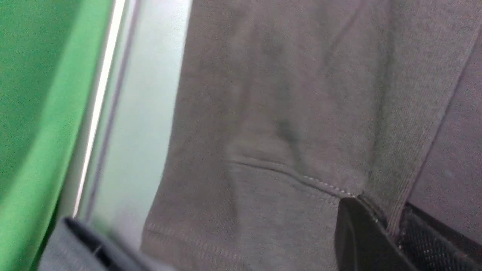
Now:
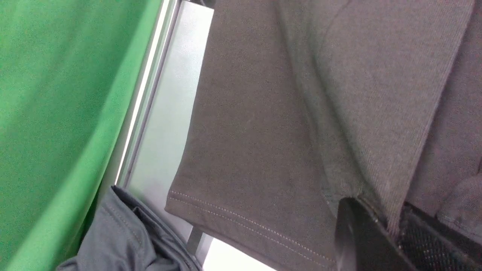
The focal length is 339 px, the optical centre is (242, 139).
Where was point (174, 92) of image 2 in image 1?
[149, 78]
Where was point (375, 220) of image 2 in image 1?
on the gripper
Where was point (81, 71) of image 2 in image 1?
out of view
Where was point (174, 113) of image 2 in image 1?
[151, 109]
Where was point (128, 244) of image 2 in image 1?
out of view
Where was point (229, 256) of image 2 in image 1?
out of view
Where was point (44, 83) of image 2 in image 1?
out of view
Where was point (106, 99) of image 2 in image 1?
[50, 91]
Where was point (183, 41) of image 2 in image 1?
out of view
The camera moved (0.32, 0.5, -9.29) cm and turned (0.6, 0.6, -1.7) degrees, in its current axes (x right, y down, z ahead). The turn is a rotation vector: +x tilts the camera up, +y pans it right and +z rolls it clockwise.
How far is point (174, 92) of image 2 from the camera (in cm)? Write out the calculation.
In image 1: (149, 78)
Lens distortion: small
Corrected for the turn = (149, 78) rotated by (-0.6, -0.6, 1.7) degrees = (147, 79)
Disparity in x = 147 − 174 = -27 px
Pixels from centre = 147 − 242 = -95 px
Depth = (focal length × move right − pixels from centre × move ahead) ÷ disparity = (339 × 0.32 − (-95) × (-9.29)) ÷ (-27) = (108.48 − 882.55) ÷ (-27) = -774.07 ÷ (-27) = 28.7 cm
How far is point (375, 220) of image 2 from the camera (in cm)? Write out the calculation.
In image 1: it moves with the camera, so can't triangulate
Estimated depth ≈ 9.8 cm
